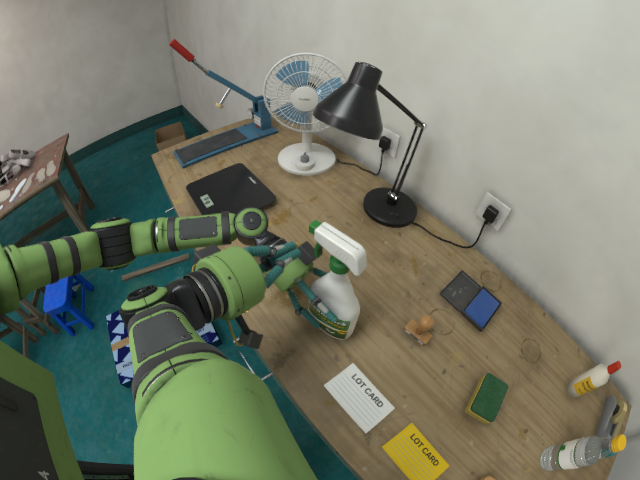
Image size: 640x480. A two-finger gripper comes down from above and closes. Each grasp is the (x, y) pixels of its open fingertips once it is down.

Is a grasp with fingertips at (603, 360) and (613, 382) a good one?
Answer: Yes

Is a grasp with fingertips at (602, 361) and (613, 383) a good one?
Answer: Yes

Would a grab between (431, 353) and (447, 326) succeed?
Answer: No

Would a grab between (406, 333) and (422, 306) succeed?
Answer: No

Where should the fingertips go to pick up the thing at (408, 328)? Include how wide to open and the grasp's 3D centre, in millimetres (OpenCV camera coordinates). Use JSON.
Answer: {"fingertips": [[412, 314], [436, 335]], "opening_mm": 71, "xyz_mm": [216, 176, 540]}

